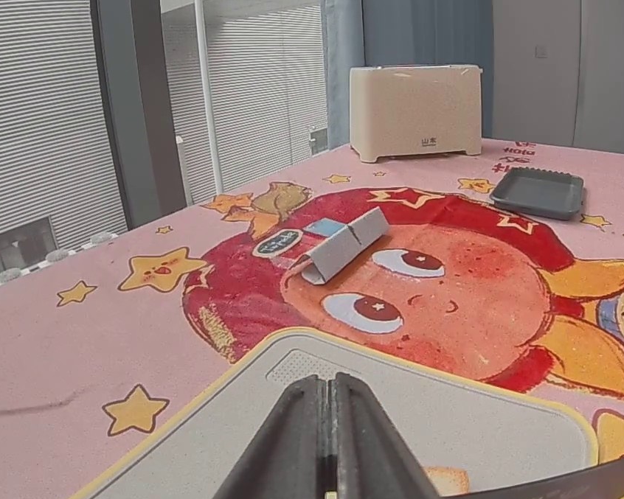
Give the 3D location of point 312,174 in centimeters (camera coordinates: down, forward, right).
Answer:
(-11.7, 59.8, 0.0)

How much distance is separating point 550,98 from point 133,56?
104.94 inches

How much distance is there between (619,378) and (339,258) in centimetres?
22.5

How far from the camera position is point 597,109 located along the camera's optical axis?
6.874ft

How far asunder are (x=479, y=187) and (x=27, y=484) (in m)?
0.549

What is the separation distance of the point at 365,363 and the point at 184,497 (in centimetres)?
12.4

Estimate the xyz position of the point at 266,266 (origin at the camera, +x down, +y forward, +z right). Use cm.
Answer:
(1.6, 34.9, -4.1)

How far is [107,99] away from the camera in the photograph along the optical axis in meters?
0.717

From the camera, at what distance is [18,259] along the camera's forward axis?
67.8 cm

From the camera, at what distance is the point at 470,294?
29.0 centimetres

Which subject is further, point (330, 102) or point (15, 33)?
point (330, 102)

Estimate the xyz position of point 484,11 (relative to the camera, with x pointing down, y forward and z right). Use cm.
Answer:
(-150.9, 206.5, 114.0)

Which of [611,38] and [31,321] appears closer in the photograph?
[31,321]

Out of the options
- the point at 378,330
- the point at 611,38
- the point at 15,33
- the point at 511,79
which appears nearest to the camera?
the point at 378,330

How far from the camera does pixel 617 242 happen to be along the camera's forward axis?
33.1 cm

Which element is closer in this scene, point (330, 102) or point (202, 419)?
point (202, 419)

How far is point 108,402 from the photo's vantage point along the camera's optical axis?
0.208m

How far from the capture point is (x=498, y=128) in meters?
2.576

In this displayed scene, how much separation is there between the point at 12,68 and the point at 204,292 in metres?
0.648

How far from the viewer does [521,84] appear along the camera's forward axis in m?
2.337

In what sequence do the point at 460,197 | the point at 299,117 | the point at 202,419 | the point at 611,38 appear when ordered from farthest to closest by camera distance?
1. the point at 611,38
2. the point at 299,117
3. the point at 460,197
4. the point at 202,419

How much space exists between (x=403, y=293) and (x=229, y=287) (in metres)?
0.141

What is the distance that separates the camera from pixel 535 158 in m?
0.608
